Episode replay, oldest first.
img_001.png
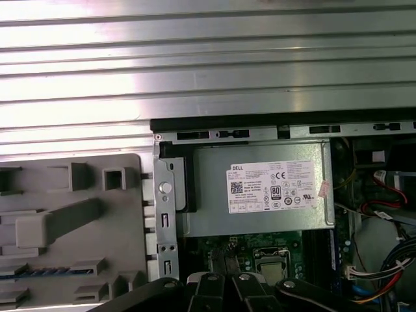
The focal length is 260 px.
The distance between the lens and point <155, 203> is 8.2 in.
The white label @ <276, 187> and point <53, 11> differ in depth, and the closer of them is the white label @ <276, 187>.
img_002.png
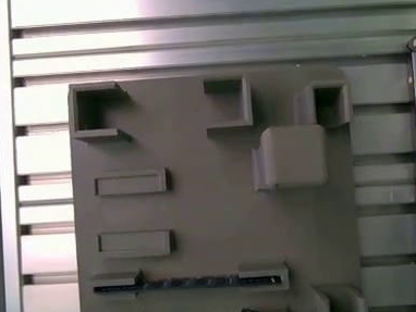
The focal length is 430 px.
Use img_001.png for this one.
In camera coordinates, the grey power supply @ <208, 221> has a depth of 8.7 in.
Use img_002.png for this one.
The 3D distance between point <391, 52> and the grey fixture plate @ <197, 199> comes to 7.5 in.
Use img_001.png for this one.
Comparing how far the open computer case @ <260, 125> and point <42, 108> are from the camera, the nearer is the open computer case @ <260, 125>.
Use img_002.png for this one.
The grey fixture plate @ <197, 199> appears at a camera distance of 13.1 in.
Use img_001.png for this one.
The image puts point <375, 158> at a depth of 9.1 in.
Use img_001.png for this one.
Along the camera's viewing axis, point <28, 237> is 9.1 in out.
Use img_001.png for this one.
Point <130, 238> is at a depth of 14.6 in.
